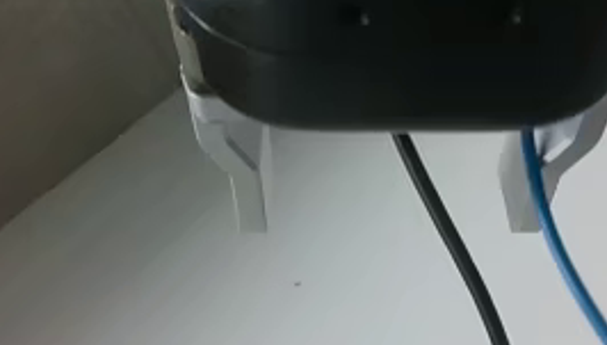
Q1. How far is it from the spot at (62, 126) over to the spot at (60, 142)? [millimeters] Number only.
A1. 46

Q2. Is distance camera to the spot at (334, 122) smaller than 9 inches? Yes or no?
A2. Yes.

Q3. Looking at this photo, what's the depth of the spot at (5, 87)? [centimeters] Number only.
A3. 181.7

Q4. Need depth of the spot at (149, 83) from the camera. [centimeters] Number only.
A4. 222.4

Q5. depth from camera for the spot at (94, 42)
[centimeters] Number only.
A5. 205.6

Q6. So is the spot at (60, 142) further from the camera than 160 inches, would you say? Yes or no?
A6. No.

